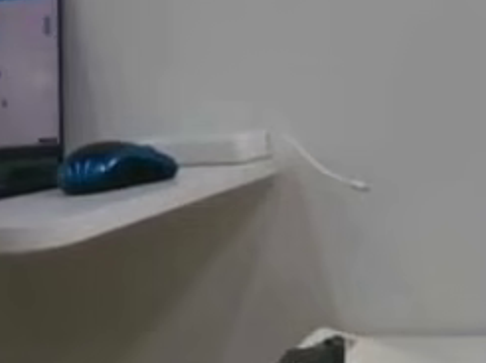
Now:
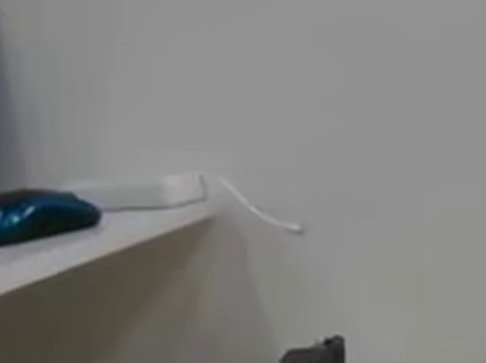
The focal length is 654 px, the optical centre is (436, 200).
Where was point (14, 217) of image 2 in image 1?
[101, 167]
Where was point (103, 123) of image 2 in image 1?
[172, 82]
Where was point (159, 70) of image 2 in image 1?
[225, 30]
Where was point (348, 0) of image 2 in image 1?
out of view
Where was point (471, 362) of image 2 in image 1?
out of view
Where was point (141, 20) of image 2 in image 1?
out of view
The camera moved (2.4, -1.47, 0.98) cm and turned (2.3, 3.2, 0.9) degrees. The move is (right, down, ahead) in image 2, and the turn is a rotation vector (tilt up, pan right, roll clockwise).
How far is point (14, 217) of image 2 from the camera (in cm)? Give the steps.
Match in image 1: (101, 167)
Lens distortion: small
With the camera's turn undone = (101, 167) rotated by (-2.3, -3.2, -0.9) degrees = (54, 198)
Parallax in x = 54 - 14 = 40 px
Pixels from centre = 54 - 436 = -382 px
Depth = (focal length × move right - pixels from centre × move ahead) / parallax = (654 × 2.4 - (-382) × 0.98) / 40 = (1569.6 - (-374.36)) / 40 = 1943.96 / 40 = 48.6 cm
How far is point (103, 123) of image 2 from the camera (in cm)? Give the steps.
Match in image 1: (172, 82)
Lens distortion: small
With the camera's turn undone = (172, 82) rotated by (-2.3, -3.2, -0.9) degrees = (129, 111)
Parallax in x = 129 - 103 = 26 px
Pixels from centre = 129 - 436 = -307 px
Depth = (focal length × move right - pixels from centre × move ahead) / parallax = (654 × 2.4 - (-307) × 0.98) / 26 = (1569.6 - (-300.86)) / 26 = 1870.46 / 26 = 71.9 cm
